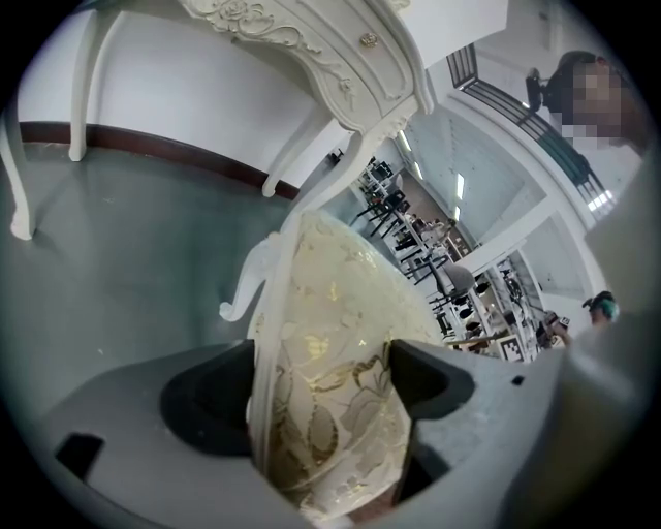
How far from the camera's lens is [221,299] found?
1.311 feet

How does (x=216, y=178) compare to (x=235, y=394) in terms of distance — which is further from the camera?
(x=216, y=178)

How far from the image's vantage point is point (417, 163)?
428.0cm

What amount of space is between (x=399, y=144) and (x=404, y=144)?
196 mm

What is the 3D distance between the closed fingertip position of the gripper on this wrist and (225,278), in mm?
474

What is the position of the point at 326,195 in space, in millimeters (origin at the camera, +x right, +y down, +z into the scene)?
(-9, -230, 496)

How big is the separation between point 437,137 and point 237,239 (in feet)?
15.641

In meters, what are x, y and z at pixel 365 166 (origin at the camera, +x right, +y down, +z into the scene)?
(0.109, -0.301, 0.428)

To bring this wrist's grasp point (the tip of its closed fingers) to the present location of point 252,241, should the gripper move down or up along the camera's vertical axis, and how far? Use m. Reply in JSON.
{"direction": "up", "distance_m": 0.148}

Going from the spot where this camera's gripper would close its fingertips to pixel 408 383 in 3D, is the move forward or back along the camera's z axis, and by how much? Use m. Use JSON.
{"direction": "back", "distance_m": 0.033}

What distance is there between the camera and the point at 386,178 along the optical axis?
4.937m

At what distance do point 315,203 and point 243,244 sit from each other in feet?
1.037

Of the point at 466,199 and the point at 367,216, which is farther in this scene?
the point at 466,199

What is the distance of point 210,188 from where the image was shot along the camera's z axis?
54.6 cm

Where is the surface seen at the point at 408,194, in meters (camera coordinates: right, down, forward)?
(2.726, -2.411, 4.793)

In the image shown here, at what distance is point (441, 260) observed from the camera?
169.9 cm

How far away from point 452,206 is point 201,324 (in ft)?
20.405

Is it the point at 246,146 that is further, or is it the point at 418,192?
the point at 418,192

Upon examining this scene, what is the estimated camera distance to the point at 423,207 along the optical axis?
4.600 metres

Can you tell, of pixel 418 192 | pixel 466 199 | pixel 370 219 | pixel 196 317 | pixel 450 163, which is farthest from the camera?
pixel 418 192

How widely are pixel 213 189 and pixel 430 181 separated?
5873mm

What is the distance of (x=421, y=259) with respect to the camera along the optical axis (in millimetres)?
2726

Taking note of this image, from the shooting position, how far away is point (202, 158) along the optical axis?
1.678ft

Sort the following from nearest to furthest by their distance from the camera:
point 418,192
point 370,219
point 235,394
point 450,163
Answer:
point 235,394
point 370,219
point 450,163
point 418,192

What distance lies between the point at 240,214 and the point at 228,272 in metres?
0.294

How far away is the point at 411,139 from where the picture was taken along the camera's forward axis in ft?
12.492

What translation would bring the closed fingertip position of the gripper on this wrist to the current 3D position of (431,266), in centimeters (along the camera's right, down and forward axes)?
(109.6, -3.5, 141.1)
